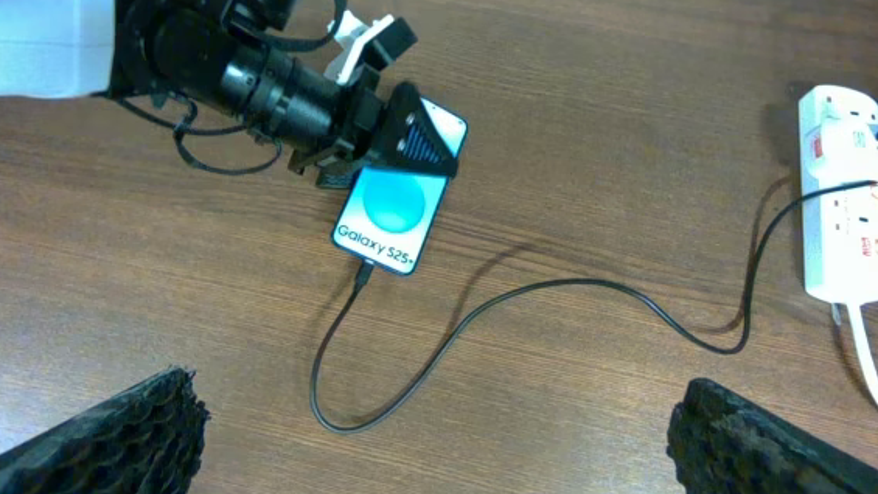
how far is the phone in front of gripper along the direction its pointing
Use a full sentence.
Projected onto the approach axis, the distance from the fingertips to the phone comes to 30.1cm.
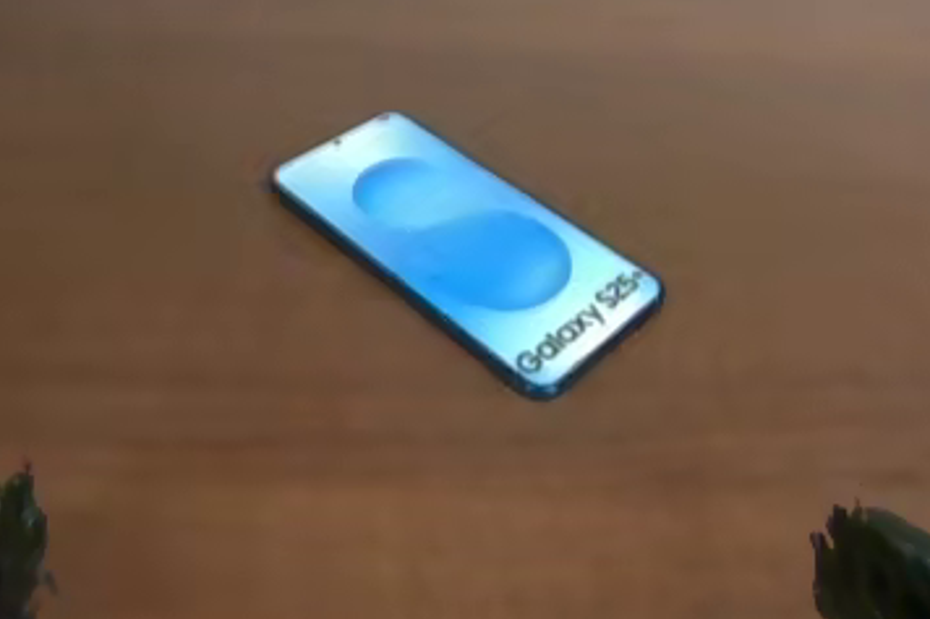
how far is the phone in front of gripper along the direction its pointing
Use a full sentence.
Projected onto the approach axis, the distance from the fingertips to the phone comes to 21.1cm.
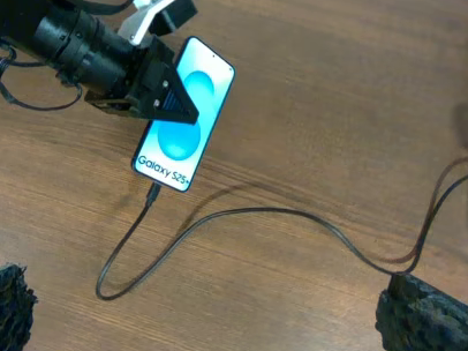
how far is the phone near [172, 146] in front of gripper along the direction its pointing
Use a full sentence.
Projected onto the approach axis, the distance from the fingertips to the phone comes to 30.0cm.
